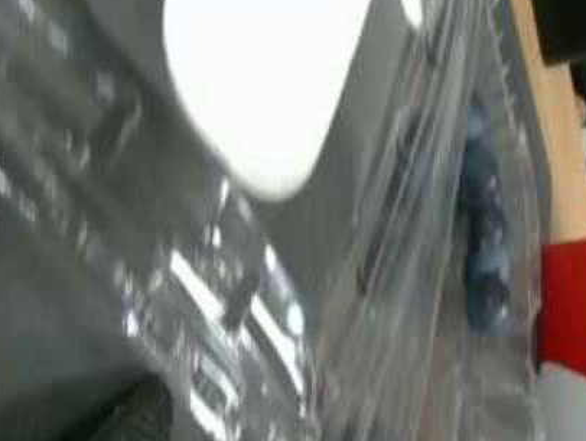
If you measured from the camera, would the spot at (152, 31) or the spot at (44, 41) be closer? The spot at (44, 41), it seems.
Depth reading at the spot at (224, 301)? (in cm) That's 14.1 centimetres.
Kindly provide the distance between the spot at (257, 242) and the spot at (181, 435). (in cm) roughly 3.9 centimetres
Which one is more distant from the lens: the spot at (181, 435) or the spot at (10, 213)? It's the spot at (181, 435).
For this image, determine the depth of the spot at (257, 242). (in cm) It's 15.3 centimetres away.
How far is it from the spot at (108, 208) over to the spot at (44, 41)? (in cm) It's about 2.1 centimetres.
